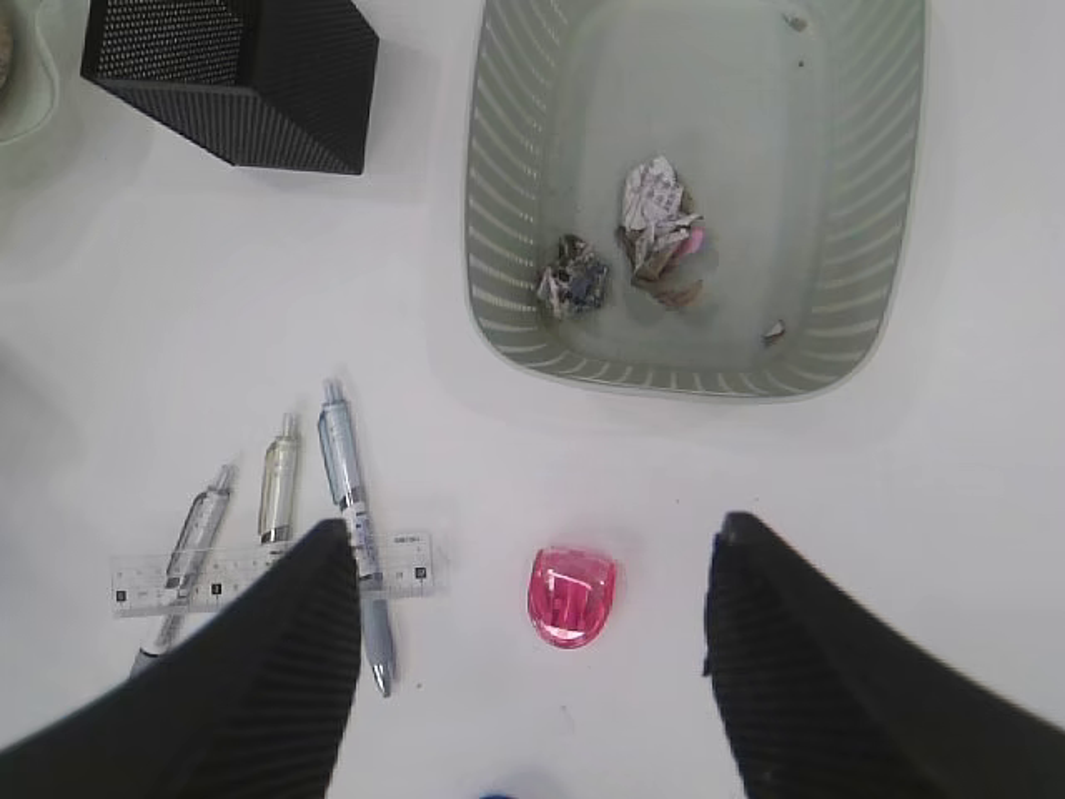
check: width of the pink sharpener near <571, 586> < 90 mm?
Yes.
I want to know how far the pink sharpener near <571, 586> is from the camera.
The pink sharpener near <571, 586> sits about 358 mm away.
